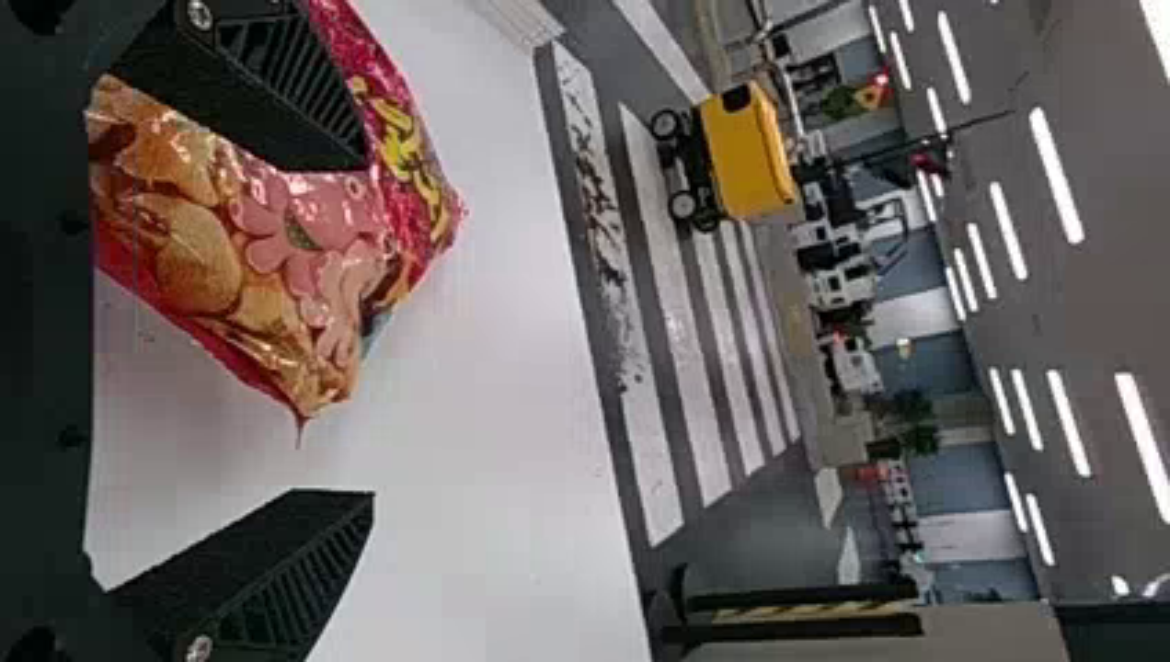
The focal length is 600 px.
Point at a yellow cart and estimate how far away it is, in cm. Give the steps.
Position in the image: (721, 139)
Opposite edges: (706, 104), (739, 218)
Span in the image = √((739 − 706)² + (218 − 104)²) = 119 px
Physical span ≈ 70.9 cm
Depth = focal length × physical span / span in the image = 600 × 70.9 / 119 = 357.5 cm
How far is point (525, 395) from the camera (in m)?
0.465
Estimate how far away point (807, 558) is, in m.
4.901
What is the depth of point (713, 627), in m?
2.065
